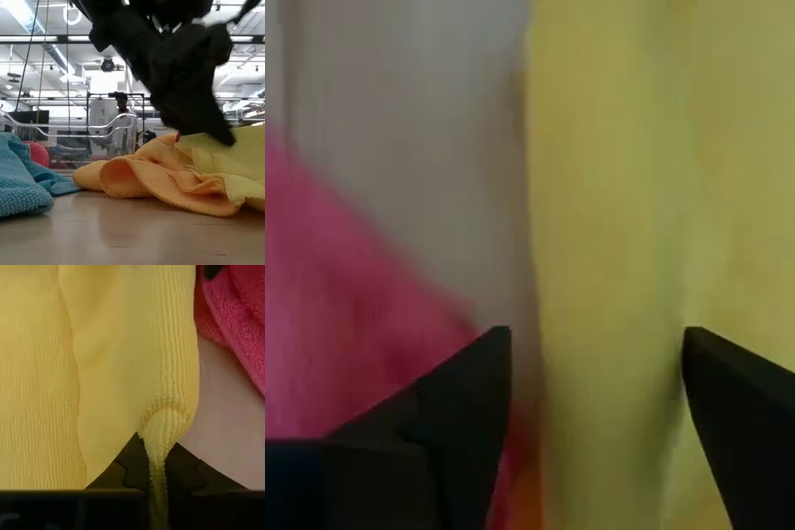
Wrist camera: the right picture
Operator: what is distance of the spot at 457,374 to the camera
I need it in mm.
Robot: 78
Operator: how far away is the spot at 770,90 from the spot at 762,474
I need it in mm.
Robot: 147
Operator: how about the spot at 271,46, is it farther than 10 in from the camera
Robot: no
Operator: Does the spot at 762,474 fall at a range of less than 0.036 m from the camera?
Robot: no
